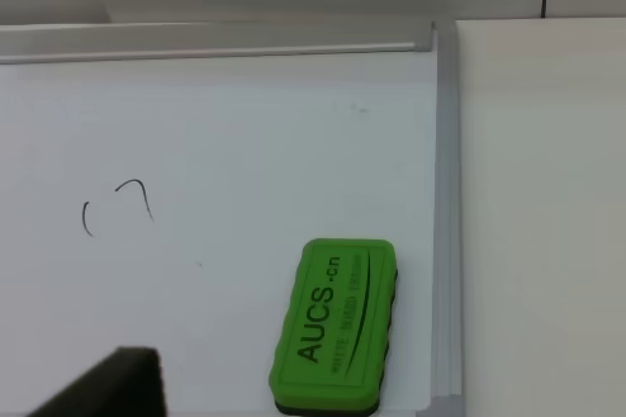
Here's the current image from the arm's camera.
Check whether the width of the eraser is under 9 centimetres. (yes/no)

yes

